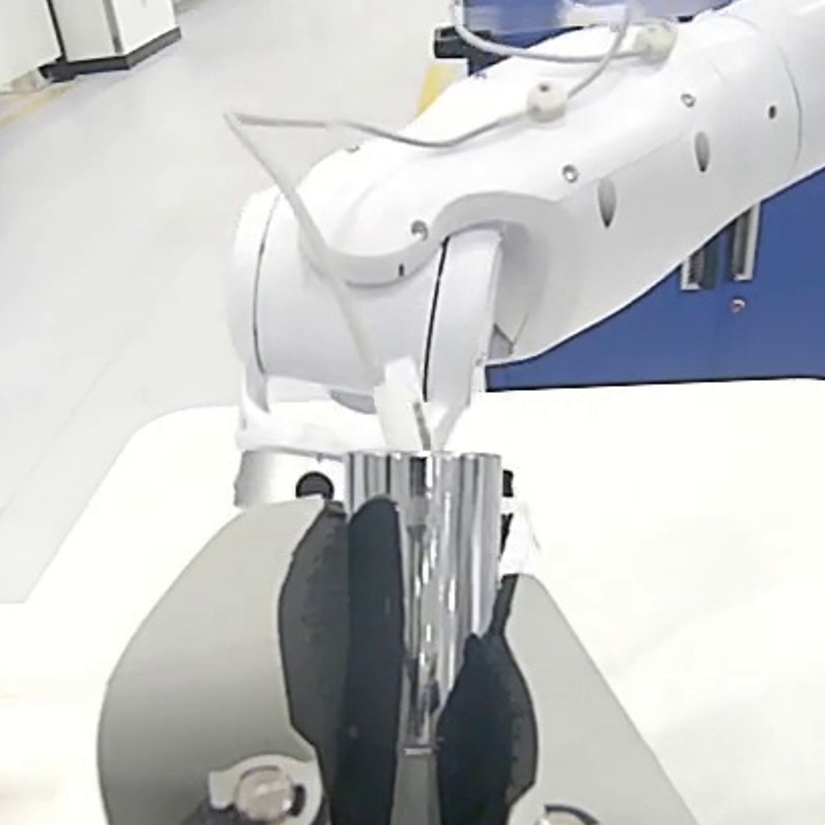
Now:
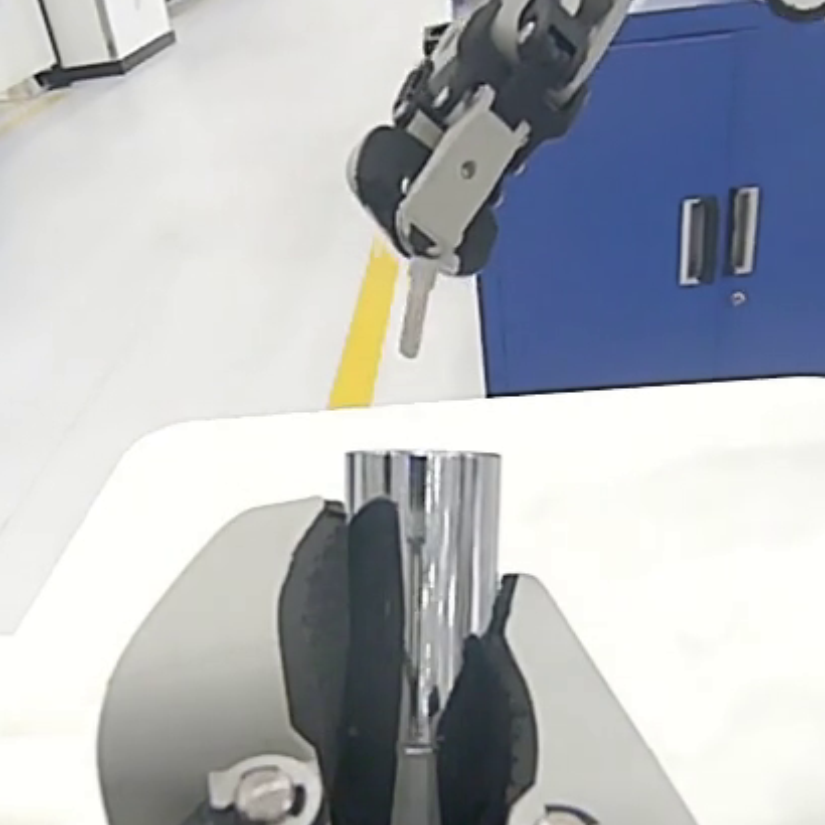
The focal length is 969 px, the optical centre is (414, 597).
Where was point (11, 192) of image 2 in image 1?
[13, 182]
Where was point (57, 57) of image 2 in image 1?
[62, 50]
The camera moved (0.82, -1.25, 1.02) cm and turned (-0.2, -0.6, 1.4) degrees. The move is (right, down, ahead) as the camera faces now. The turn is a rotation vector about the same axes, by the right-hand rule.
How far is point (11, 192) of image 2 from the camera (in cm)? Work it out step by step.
Match in image 1: (13, 182)
Lens distortion: too large to triangulate
Depth by eye ≈ 406.8 cm
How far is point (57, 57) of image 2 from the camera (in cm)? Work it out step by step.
Match in image 1: (62, 50)
Lens distortion: too large to triangulate
Depth by eye ≈ 557.2 cm
